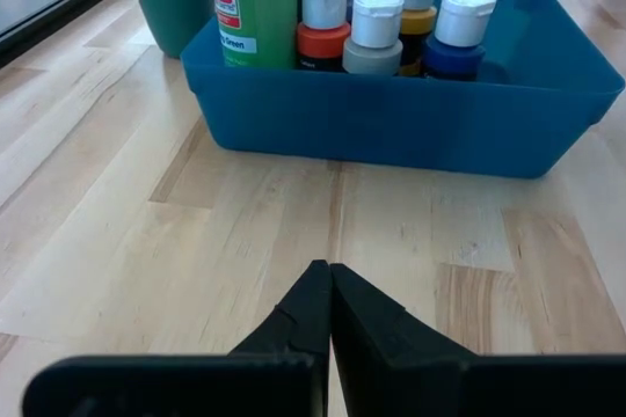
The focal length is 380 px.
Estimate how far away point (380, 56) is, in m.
0.208
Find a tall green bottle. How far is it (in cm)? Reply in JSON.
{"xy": [179, 17], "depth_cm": 35.1}
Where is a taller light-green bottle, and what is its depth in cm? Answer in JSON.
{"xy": [259, 22], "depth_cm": 21.0}
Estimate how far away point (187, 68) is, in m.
0.223
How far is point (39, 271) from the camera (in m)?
0.207
